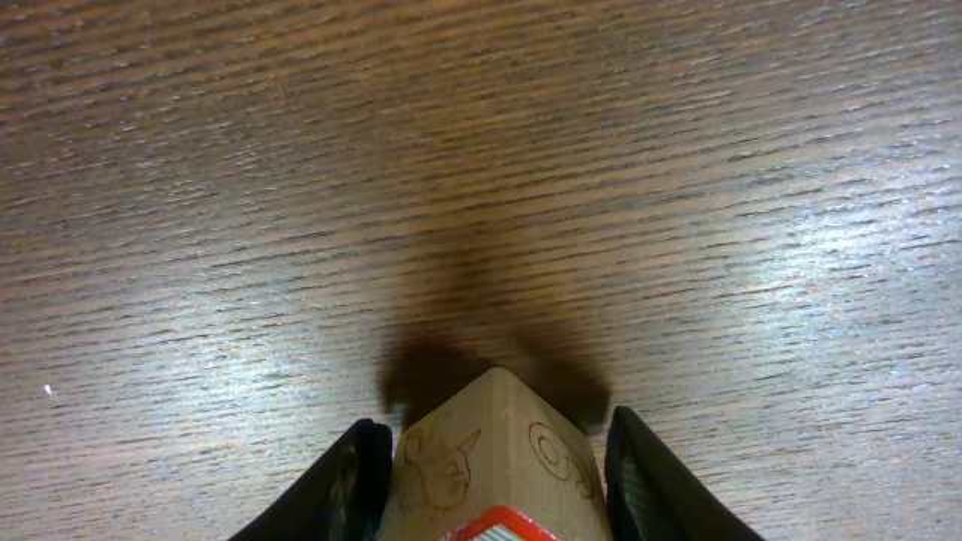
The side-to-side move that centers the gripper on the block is 0.3cm to the right.
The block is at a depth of 7.2cm.
